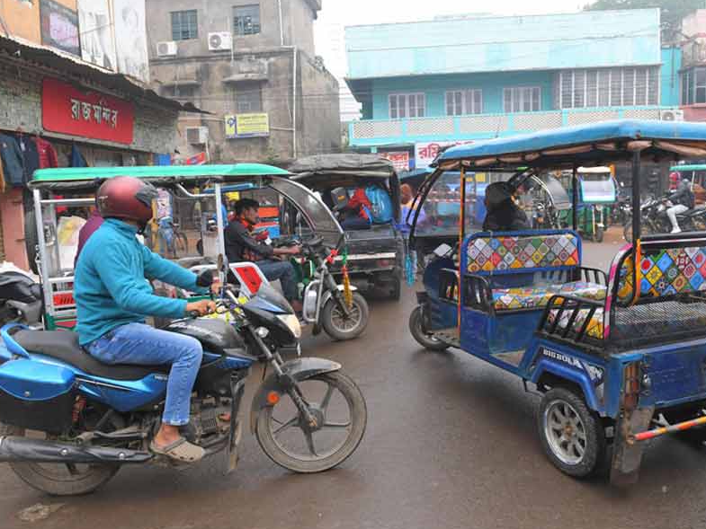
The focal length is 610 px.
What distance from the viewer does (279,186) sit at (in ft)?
25.1

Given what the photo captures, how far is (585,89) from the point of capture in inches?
1012

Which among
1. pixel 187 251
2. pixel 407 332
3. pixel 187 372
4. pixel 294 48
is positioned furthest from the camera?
pixel 294 48

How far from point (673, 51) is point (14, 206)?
2658 cm

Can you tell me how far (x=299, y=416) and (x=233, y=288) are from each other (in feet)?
2.88

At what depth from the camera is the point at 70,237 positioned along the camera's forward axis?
21.6 ft

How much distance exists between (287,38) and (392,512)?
84.3 ft

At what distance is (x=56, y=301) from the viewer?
6.01m

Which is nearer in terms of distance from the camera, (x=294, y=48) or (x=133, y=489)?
(x=133, y=489)

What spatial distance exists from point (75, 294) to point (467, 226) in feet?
13.2

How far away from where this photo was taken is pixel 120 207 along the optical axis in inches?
128

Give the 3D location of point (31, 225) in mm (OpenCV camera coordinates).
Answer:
(-3241, -391, 6183)

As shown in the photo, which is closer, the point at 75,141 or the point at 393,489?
the point at 393,489

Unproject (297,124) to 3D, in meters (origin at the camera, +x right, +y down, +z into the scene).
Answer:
(-2.40, -6.04, 26.20)

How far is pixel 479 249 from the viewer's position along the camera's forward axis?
215 inches

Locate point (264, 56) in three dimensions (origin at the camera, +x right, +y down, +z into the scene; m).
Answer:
(-3.75, -8.88, 25.91)

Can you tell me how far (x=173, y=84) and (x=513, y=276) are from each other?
2404 centimetres

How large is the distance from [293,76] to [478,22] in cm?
811

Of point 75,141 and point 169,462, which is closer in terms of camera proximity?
point 169,462

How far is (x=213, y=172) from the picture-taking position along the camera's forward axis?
5972 millimetres

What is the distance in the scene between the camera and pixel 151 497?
3579mm

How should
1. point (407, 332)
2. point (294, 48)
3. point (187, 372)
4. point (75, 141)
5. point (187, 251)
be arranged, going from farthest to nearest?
point (294, 48) > point (187, 251) > point (75, 141) > point (407, 332) > point (187, 372)

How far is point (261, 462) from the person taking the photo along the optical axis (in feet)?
13.1
